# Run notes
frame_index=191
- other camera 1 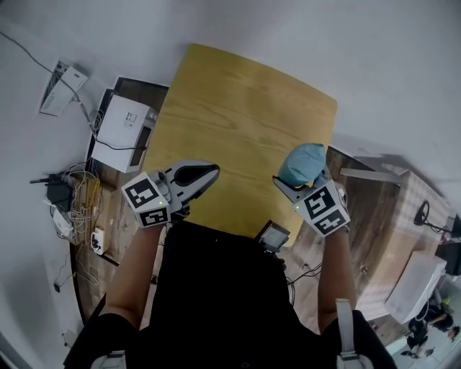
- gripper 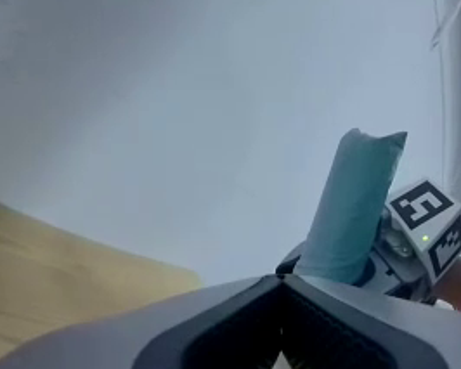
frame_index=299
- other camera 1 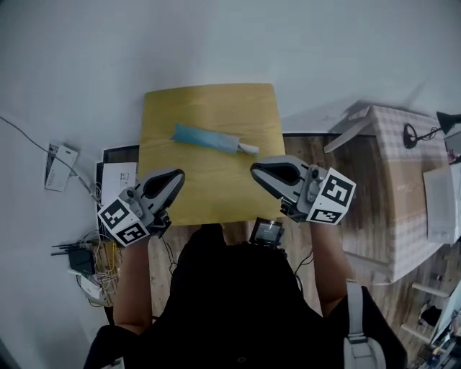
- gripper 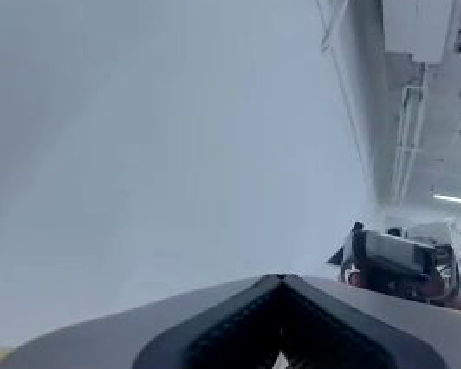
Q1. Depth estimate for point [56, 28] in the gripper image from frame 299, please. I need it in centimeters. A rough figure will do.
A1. about 33 cm

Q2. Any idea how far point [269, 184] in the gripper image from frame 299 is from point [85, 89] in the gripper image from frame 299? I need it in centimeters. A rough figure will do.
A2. about 61 cm

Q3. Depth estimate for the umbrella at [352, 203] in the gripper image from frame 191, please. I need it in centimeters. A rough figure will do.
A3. about 21 cm

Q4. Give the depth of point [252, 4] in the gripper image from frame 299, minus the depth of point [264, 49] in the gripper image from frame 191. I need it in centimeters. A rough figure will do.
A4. 8 cm

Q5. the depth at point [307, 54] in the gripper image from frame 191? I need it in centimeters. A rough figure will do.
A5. about 59 cm

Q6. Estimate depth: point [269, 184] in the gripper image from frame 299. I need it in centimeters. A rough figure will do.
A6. about 86 cm

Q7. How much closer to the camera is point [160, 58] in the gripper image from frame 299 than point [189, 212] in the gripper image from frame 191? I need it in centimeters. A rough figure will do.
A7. 15 cm

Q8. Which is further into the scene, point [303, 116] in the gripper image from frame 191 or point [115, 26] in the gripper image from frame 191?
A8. point [303, 116] in the gripper image from frame 191

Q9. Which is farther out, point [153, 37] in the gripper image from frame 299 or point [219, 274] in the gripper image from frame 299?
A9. point [219, 274] in the gripper image from frame 299

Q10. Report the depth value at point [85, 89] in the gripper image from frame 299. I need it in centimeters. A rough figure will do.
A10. about 39 cm

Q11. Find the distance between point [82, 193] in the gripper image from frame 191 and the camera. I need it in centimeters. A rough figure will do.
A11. about 47 cm

